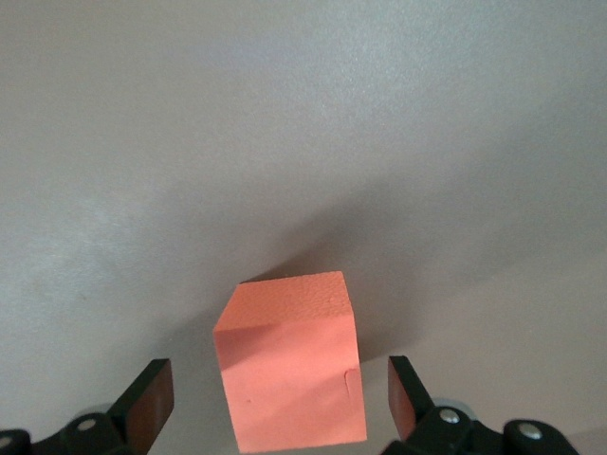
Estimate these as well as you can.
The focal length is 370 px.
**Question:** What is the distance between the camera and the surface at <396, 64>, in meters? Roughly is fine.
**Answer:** About 0.18 meters from the camera.

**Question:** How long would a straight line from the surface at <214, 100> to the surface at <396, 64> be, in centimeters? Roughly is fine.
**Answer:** Roughly 9 centimeters.

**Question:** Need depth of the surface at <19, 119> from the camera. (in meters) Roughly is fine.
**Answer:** 0.19 meters or so.

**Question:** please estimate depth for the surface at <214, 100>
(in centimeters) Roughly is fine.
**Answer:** 18 centimeters or so.

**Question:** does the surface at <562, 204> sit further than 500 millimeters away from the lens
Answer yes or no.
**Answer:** no

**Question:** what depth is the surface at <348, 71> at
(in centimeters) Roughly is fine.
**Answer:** Estimated at 18 centimeters.

